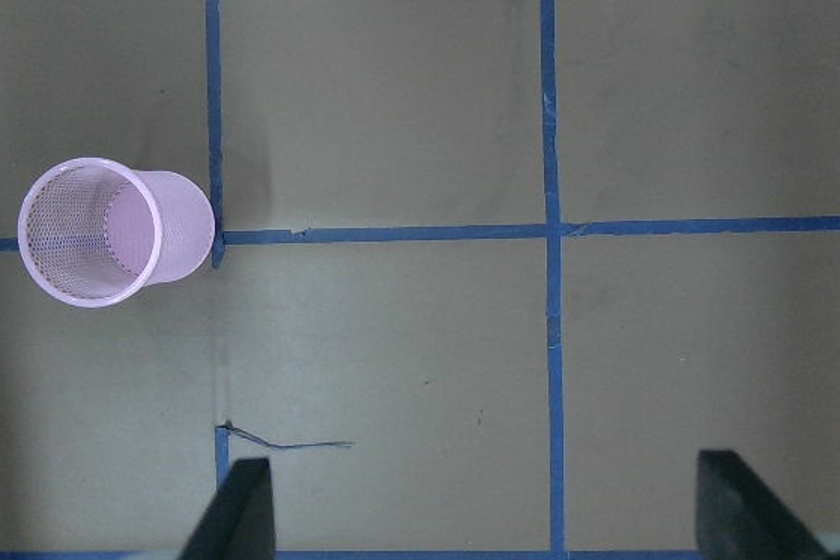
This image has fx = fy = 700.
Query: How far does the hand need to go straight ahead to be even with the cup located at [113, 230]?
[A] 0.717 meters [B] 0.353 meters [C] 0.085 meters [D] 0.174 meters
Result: B
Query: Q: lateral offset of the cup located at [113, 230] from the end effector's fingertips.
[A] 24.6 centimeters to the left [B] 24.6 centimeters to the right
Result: A
